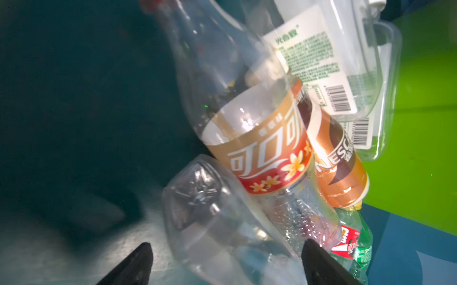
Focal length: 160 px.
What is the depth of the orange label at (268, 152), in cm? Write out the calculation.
Actual span ≈ 4.8 cm
Edges: (235, 173), (305, 129)
Apparent span = √((305 − 235)² + (173 − 129)²) = 83 px
Distance = focal length × actual span / apparent span = 160 × 4.8 / 83 = 9.3 cm
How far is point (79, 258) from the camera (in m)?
0.093
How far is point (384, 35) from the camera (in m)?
0.141
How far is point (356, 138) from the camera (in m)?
0.160
